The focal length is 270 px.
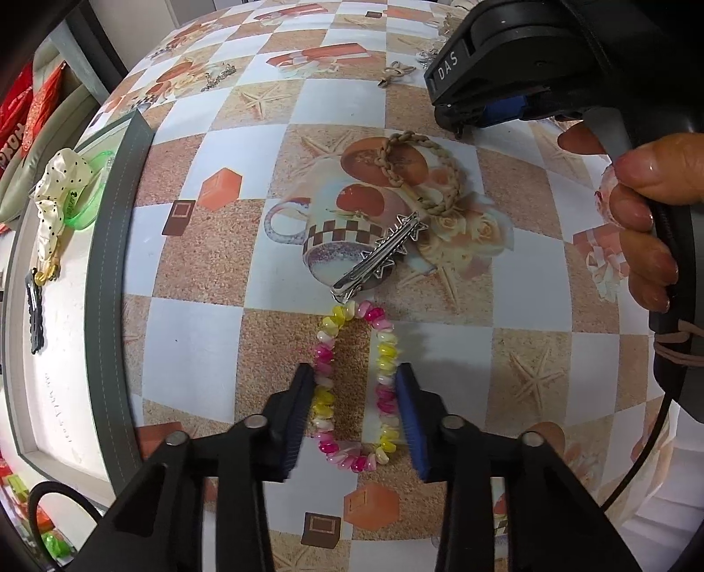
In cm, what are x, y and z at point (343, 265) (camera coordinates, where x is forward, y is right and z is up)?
(13.7, -0.6, 1.8)

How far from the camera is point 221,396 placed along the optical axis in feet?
0.41

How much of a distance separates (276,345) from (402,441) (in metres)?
0.08

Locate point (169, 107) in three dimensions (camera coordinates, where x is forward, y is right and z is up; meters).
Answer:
(0.164, -0.179, 0.186)

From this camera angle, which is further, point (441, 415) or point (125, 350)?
point (125, 350)

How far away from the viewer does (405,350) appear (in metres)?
0.13

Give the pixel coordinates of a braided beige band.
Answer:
[423,167]

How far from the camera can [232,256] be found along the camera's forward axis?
0.14 meters

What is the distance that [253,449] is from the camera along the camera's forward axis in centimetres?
6.7

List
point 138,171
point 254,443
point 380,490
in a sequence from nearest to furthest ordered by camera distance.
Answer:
point 254,443 → point 380,490 → point 138,171

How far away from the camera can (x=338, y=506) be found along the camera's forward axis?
0.373 feet

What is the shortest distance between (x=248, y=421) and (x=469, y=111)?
0.20 metres

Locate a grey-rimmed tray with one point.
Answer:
[117,273]

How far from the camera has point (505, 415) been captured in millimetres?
125

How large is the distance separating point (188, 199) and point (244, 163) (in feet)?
0.14

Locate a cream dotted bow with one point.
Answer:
(57,198)

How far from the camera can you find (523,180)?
0.507ft

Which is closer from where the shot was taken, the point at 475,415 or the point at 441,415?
the point at 441,415

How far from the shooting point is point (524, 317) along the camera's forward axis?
0.14 m

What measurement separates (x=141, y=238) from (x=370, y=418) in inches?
7.16

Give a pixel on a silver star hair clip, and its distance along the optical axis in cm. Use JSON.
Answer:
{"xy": [381, 255], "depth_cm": 13.2}
